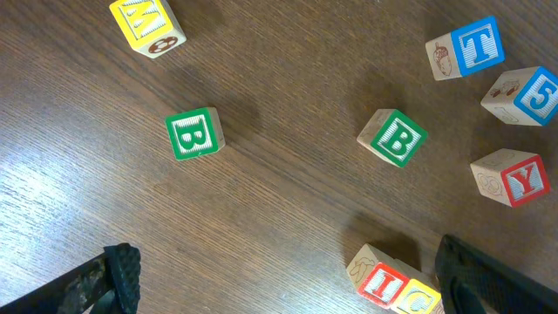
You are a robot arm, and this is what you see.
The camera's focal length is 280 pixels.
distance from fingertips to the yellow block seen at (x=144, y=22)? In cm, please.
The yellow block seen at (x=144, y=22) is 16.4cm away.
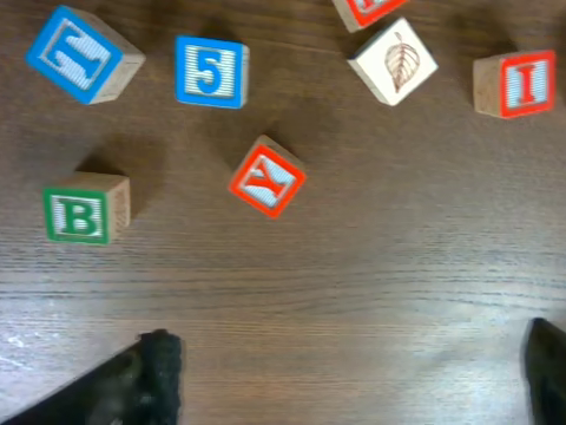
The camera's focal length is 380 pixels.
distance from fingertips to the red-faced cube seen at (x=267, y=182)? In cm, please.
The red-faced cube seen at (x=267, y=182) is 12.2cm away.
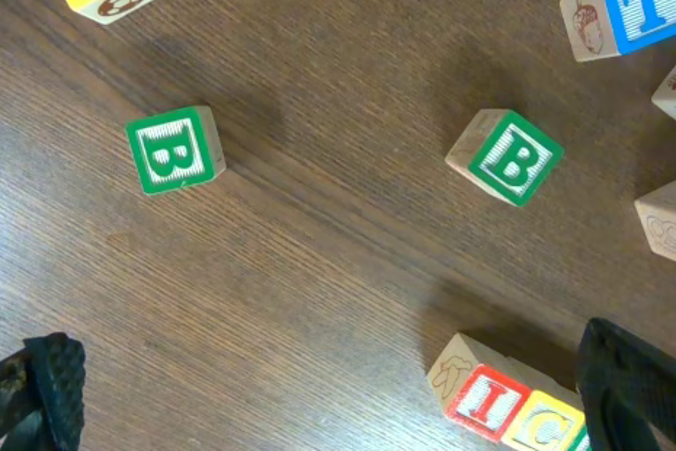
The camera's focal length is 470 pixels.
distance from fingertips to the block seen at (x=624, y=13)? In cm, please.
The block seen at (x=624, y=13) is 18.4cm away.
